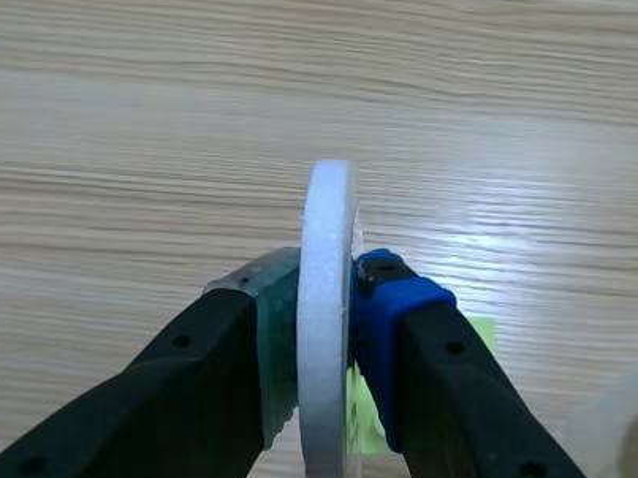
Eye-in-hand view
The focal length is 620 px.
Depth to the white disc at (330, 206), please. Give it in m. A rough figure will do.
About 0.10m.
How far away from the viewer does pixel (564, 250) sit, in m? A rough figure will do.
0.24m.
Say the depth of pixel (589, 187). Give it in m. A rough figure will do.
The depth is 0.26m.
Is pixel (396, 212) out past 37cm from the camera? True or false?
False.
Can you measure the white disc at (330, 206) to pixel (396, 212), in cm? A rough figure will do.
About 15cm.
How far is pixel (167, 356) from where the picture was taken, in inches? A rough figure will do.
Looks like 3in.
